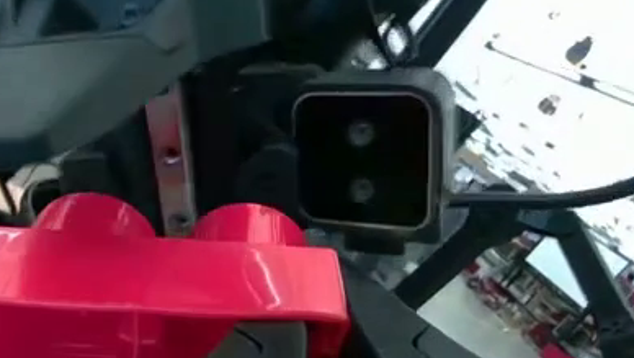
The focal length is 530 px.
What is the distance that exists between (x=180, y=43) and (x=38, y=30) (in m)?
0.030

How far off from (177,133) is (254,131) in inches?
1.04

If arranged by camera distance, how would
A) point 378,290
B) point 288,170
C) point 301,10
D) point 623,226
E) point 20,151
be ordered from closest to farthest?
point 20,151 < point 378,290 < point 288,170 < point 301,10 < point 623,226

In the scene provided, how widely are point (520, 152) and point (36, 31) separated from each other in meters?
4.917

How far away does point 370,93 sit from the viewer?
0.513ft

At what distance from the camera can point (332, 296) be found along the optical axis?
0.084 meters

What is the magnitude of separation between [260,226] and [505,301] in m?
6.159

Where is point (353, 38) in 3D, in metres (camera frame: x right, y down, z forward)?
(0.014, -0.056, 0.214)

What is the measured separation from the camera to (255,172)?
15.9cm

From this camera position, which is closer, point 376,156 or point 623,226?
point 376,156

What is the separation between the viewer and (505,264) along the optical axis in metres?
6.166

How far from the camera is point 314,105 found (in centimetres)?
16.1

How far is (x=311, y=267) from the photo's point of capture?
90 mm

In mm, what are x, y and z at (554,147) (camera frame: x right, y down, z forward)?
(1898, -248, 4461)

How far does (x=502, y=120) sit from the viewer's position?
4.765 meters

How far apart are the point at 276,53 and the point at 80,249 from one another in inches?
5.57

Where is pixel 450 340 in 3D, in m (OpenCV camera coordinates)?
(0.018, 0.022, 0.072)

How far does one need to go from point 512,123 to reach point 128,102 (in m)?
4.920

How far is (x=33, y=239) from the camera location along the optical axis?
0.088 m

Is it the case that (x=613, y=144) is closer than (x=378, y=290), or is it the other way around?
(x=378, y=290)

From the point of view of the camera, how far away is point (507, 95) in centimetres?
469.1

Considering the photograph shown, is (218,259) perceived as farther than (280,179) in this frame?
No

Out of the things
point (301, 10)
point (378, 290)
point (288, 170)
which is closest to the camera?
point (378, 290)
